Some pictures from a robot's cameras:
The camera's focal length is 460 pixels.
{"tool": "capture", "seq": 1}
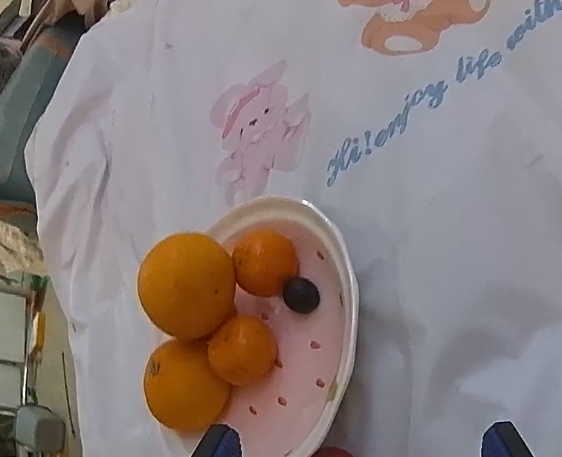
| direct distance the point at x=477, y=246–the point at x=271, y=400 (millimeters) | 159 |
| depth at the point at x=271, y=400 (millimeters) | 274 |
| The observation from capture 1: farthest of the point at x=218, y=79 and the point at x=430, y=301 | point at x=218, y=79 |
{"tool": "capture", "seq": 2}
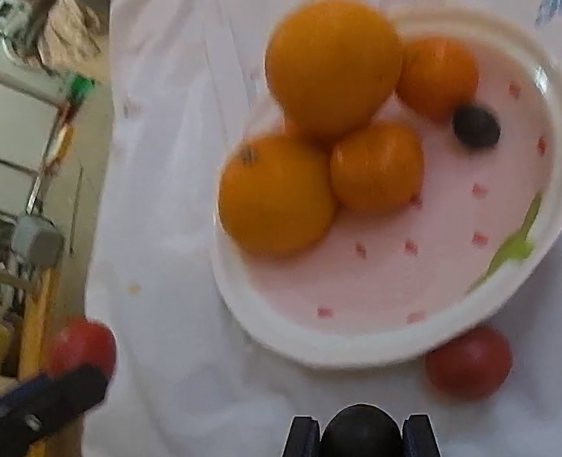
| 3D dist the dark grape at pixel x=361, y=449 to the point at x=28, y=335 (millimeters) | 1557 |
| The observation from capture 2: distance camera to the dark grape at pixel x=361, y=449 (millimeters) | 106 |
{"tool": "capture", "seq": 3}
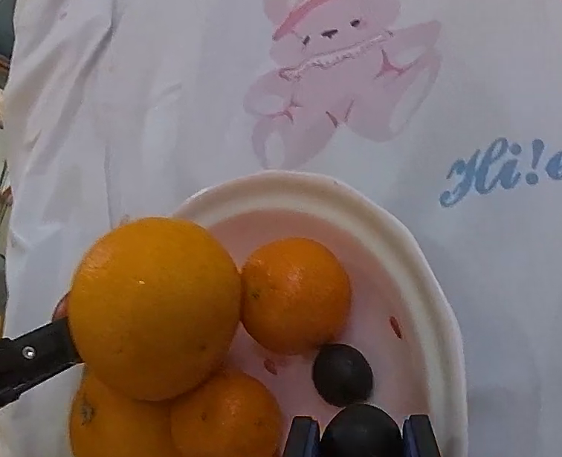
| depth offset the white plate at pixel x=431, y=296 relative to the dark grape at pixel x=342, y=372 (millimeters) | -21 |
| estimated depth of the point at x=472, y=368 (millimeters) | 131 |
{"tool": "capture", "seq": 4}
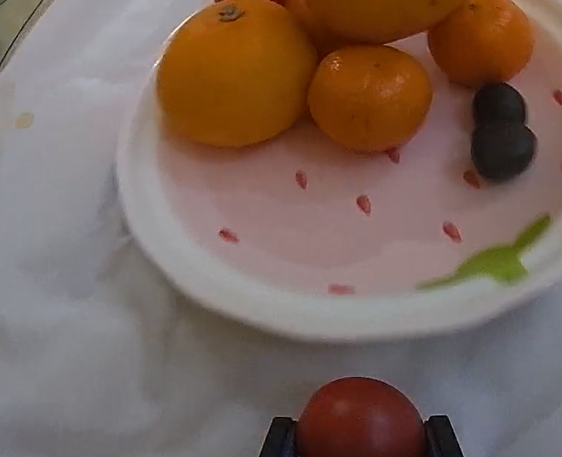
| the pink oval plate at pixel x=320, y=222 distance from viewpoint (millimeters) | 168 |
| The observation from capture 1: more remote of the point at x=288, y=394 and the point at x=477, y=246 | point at x=288, y=394 |
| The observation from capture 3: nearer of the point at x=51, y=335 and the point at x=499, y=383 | point at x=499, y=383 |
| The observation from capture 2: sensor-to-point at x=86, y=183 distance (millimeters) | 1876 |
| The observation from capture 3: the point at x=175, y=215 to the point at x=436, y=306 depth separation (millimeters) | 88 |
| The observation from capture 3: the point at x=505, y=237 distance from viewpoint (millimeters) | 138 |
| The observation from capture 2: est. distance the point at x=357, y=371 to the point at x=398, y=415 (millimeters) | 28 |
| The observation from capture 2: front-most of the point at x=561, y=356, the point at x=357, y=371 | point at x=561, y=356 |
